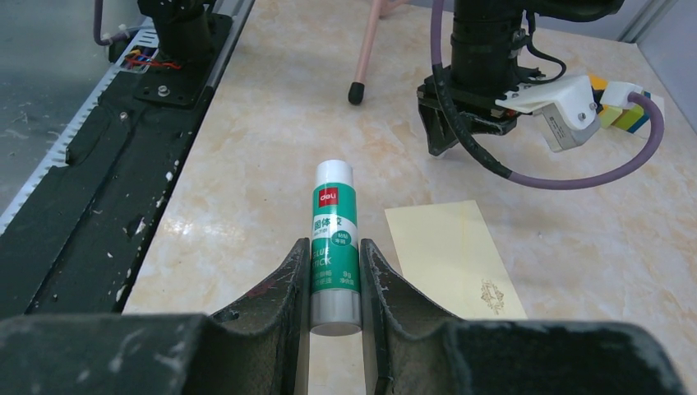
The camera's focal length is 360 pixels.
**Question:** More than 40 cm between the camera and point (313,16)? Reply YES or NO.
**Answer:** YES

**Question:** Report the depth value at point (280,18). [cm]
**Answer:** 55.8 cm

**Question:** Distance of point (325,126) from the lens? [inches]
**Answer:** 17.3 in

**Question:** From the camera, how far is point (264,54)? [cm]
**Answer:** 50.2 cm

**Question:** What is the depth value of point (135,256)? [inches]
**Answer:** 12.5 in

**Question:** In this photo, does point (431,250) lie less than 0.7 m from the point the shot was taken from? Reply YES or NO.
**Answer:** YES

